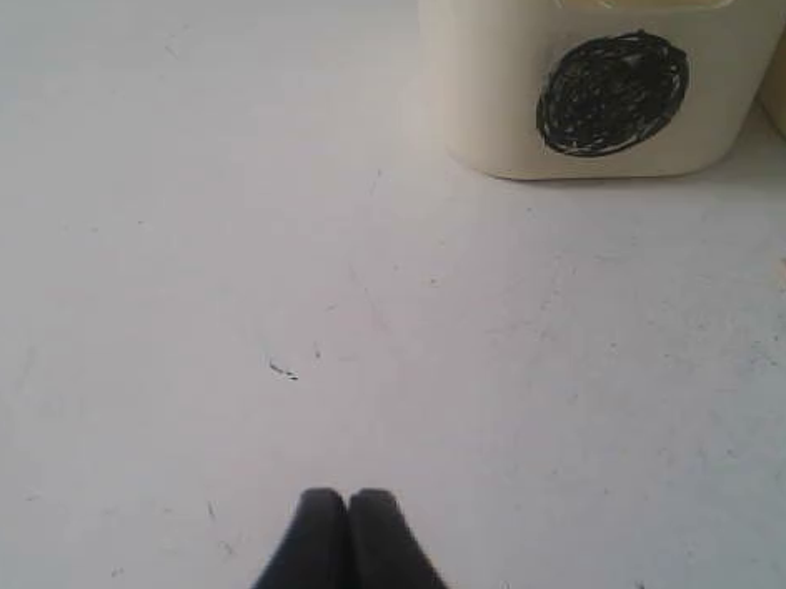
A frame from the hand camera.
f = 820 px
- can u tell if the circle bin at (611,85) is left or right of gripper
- Hmm, right.
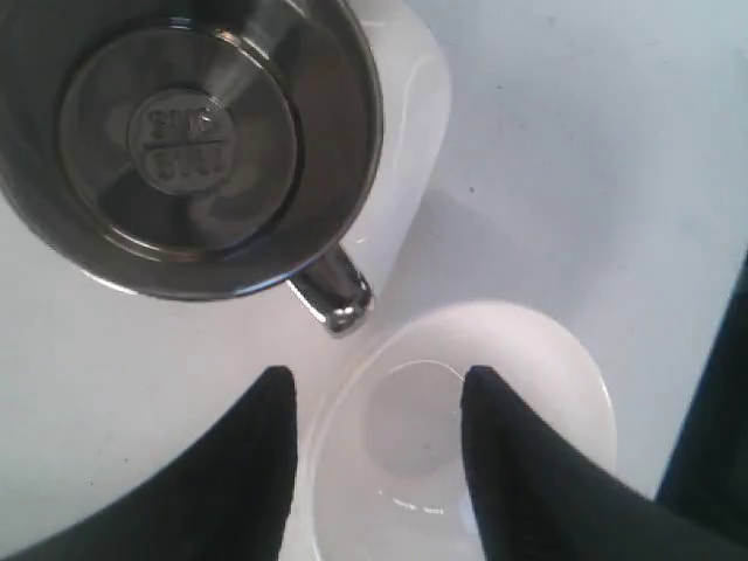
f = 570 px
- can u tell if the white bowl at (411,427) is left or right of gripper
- Hmm, right.
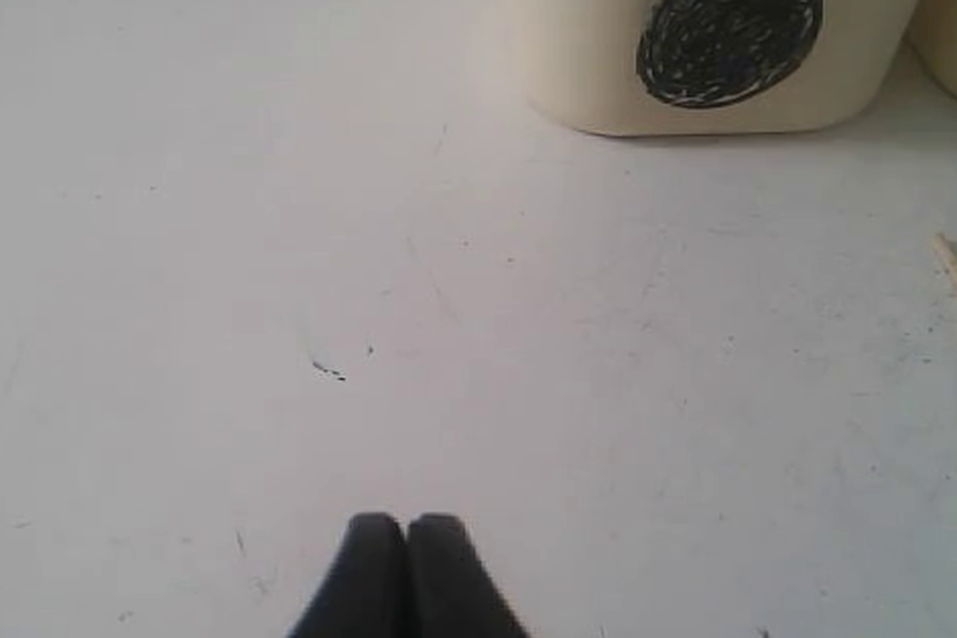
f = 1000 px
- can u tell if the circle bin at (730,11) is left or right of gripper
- Hmm, right.
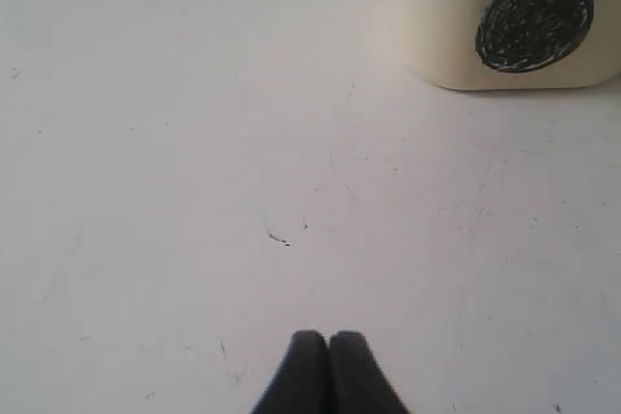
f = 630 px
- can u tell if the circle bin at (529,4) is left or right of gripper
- Hmm, right.
